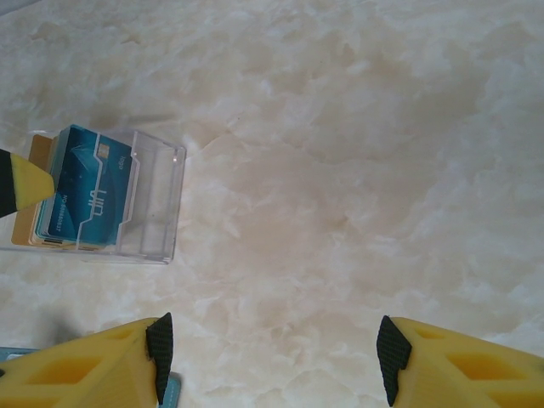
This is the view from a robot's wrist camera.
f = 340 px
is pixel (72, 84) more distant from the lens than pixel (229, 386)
yes

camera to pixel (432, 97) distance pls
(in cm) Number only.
24.8

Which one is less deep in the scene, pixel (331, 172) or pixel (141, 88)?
pixel (331, 172)

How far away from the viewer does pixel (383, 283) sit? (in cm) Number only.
22.7

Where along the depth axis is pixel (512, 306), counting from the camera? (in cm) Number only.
20.1

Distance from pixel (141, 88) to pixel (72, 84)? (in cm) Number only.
10.3

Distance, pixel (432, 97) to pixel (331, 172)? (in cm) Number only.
9.3

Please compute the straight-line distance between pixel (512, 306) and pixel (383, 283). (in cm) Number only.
7.5

